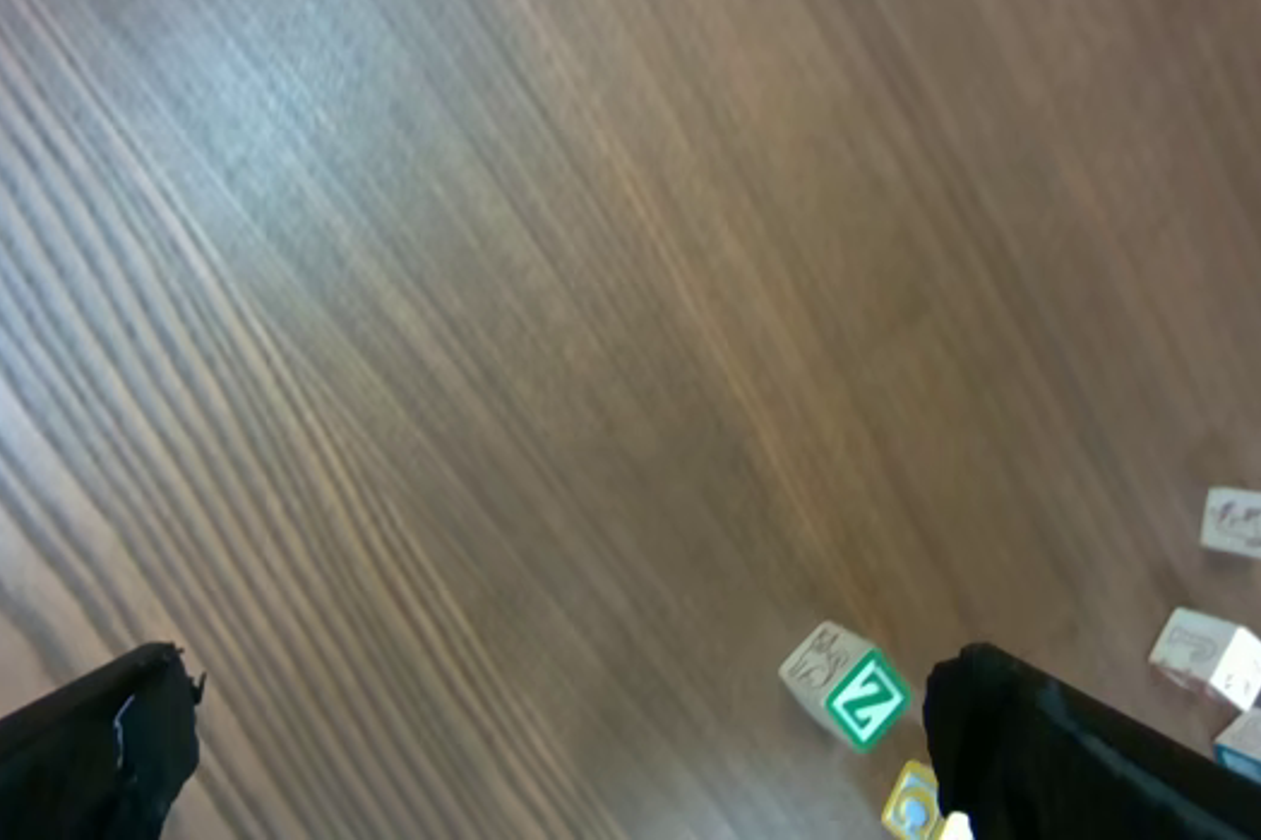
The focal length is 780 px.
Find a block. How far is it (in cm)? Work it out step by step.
Pixel: (1211, 656)
Endpoints: (1196, 690), (1230, 621)
Size in pixels = sqrt((1230 - 1196)^2 + (690 - 621)^2) = 77 px
Physical size: about 3.5 cm
Distance = focal length * physical size / size in pixels = 780 * 3.5 / 77 = 35.5 cm
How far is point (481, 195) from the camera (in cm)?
26.2
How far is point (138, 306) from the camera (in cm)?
23.4
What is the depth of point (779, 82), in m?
0.29
